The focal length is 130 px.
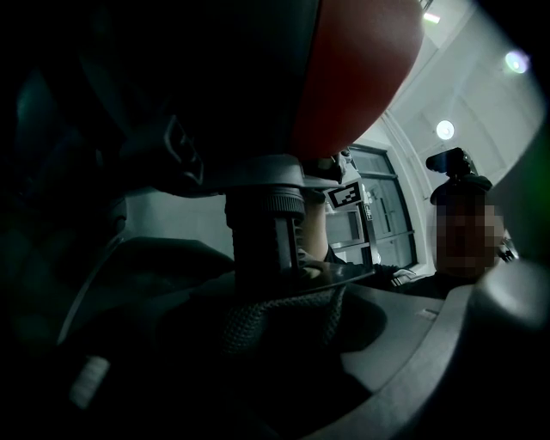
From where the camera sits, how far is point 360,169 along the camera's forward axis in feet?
9.34

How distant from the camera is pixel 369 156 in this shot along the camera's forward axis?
3.05 metres

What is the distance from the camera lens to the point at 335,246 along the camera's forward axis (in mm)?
2169

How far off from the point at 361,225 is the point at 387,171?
7.614ft

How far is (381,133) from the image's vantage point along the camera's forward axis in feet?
9.40

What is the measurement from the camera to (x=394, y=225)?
8.673 ft

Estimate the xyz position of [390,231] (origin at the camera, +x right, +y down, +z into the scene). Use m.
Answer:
(2.919, 0.343, 2.592)

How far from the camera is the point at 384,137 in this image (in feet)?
9.36

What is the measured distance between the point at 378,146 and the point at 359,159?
2.930ft

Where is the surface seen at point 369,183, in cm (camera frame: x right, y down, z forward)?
(246.4, -88.1, 282.3)

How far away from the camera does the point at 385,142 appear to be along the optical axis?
2.80 metres

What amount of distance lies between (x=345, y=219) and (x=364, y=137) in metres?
2.37

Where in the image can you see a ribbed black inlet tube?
[265, 231]

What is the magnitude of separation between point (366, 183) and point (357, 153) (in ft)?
3.03

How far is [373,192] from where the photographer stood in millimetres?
2770
